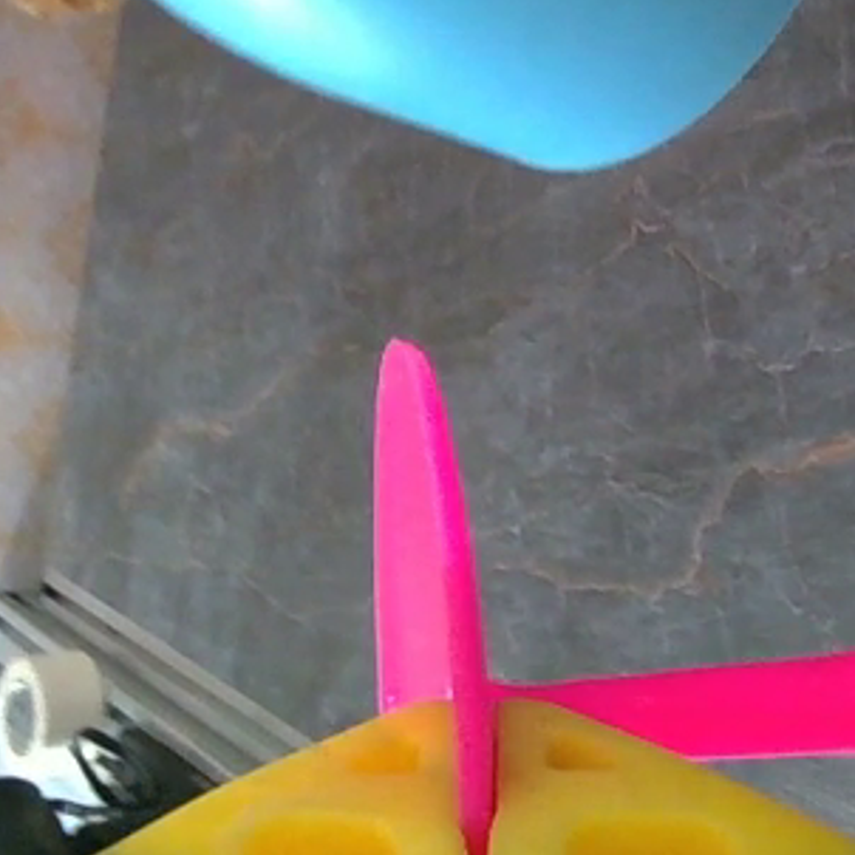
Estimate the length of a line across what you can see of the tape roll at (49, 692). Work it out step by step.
True size ≈ 5.3 cm
Edges: (42, 654), (55, 746)
Size in the image = √((55 − 42)² + (746 − 654)²) = 93 px
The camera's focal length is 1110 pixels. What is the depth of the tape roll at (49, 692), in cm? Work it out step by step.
Distance from the camera = focal length × true size / size in the image = 1110 × 5.3 / 93 = 63.3 cm
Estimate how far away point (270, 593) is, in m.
0.531
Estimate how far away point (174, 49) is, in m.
0.646
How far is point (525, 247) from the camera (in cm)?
43.0
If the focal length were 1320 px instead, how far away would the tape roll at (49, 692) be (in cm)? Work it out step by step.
Distance from the camera = focal length × true size / size in the image = 1320 × 5.3 / 93 = 75.2 cm
